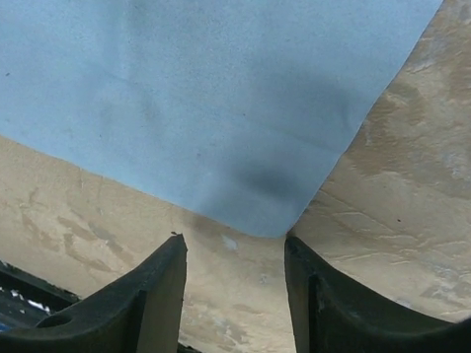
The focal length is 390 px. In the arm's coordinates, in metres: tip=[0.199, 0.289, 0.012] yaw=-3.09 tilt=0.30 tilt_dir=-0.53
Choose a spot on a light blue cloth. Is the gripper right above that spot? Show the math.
Light blue cloth: pixel (181, 71)
Going straight down, the gripper lands at: (237, 235)
Gap right in the image: about -0.015 m
Gap up in the image: about 0.067 m
Image right, in the arm's axes = (cos(yaw), sin(yaw)) = (cos(-3.09), sin(-3.09)) = (-0.999, -0.052)
Image up, in the arm's axes = (-sin(yaw), cos(yaw)) = (0.052, -0.999)
Move = gap right * image right + gap up * image up = -0.015 * (-0.999, -0.052) + 0.067 * (0.052, -0.999) = (0.018, -0.066) m
New position = tip + move = (0.199, 0.289) + (0.018, -0.066) = (0.217, 0.223) m
Distance to move = sqrt(0.018^2 + (-0.066)^2) = 0.068 m
Lined up (within 0.02 m)? 0.068 >= 0.02, so no
